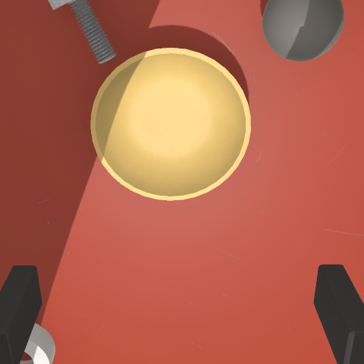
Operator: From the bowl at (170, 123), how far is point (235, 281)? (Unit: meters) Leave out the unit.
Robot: 0.133
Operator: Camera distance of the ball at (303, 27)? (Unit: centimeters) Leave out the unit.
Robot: 25.1
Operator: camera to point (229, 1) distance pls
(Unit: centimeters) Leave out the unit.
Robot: 28.6
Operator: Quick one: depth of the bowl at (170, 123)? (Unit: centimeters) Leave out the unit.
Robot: 31.3
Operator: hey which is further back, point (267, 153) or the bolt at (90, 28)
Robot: point (267, 153)
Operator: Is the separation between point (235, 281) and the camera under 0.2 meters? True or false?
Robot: false
